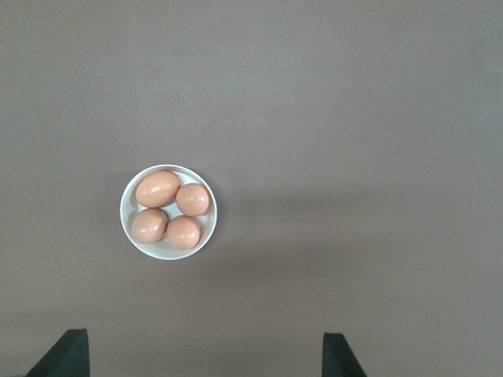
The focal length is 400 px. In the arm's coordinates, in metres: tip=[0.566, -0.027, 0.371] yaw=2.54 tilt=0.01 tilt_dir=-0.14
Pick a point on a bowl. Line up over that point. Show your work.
Bowl: at (163, 250)
Spot straight below the gripper: (228, 206)
Error right in the picture ≈ -0.082 m
Error up in the picture ≈ -0.049 m
Picture right, in the arm's axes = (cos(yaw), sin(yaw)) = (cos(2.54), sin(2.54)) = (-0.824, 0.566)
Picture up, in the arm's axes = (-sin(yaw), cos(yaw)) = (-0.566, -0.824)
Move = error right × picture right + error up × picture up = -0.082 × (-0.824, 0.566) + (-0.049) × (-0.566, -0.824) = (0.095, -0.006) m
Goal = tip + move = (0.566, -0.027) + (0.095, -0.006) = (0.661, -0.033) m
Distance to move = √(0.095² + (-0.006)²) = 0.095 m
Lined up already (within 0.02 m)? 0.095 ≥ 0.02, so no
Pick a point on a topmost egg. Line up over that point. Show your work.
Topmost egg: at (156, 192)
Spot straight below the gripper: (228, 206)
Error right in the picture ≈ -0.088 m
Error up in the picture ≈ 0.026 m
Picture right, in the arm's axes = (cos(yaw), sin(yaw)) = (cos(2.54), sin(2.54)) = (-0.824, 0.566)
Picture up, in the arm's axes = (-sin(yaw), cos(yaw)) = (-0.566, -0.824)
Move = error right × picture right + error up × picture up = -0.088 × (-0.824, 0.566) + 0.026 × (-0.566, -0.824) = (0.058, -0.071) m
Goal = tip + move = (0.566, -0.027) + (0.058, -0.071) = (0.624, -0.098) m
Distance to move = √(0.058² + (-0.071)²) = 0.092 m
Lined up already (within 0.02 m)? 0.092 ≥ 0.02, so no
